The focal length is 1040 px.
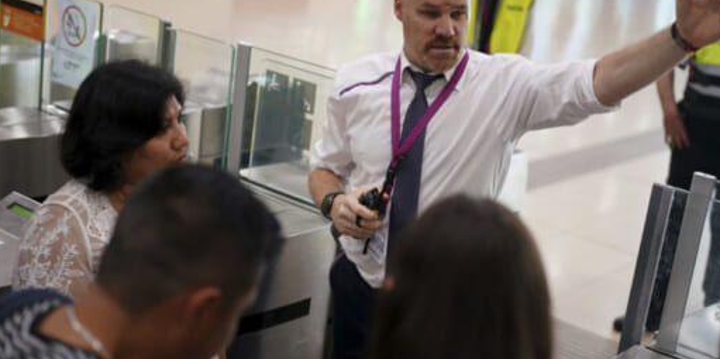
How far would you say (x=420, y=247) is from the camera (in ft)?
4.11

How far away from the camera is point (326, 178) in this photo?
2798mm

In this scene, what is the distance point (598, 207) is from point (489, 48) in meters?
1.70

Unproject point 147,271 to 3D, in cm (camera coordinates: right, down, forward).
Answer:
(-25, 11, 123)

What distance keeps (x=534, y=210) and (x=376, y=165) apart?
3.71 m

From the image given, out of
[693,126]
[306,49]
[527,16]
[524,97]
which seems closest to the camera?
[524,97]

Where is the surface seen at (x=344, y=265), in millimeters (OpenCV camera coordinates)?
(-41, 225, 2721)

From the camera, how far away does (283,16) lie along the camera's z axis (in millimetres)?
11536

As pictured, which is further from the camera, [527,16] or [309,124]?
[527,16]

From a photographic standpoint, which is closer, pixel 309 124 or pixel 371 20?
pixel 309 124

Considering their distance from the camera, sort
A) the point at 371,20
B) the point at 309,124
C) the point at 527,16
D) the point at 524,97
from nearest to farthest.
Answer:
the point at 524,97 → the point at 309,124 → the point at 527,16 → the point at 371,20

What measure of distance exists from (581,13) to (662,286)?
490 inches

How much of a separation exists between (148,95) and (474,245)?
3.59 feet

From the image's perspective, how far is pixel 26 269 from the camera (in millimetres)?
1980

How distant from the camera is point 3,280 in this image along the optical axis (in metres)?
2.59

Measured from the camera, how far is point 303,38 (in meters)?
10.5

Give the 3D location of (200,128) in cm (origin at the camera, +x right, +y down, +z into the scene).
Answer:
(-63, -20, 409)

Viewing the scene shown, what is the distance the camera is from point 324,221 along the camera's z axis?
331cm

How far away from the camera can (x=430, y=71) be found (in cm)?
260

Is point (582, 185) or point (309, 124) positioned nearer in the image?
point (309, 124)

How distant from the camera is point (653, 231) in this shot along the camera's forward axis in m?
2.73

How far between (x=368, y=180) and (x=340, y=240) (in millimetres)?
192

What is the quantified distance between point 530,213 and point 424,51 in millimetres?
3711
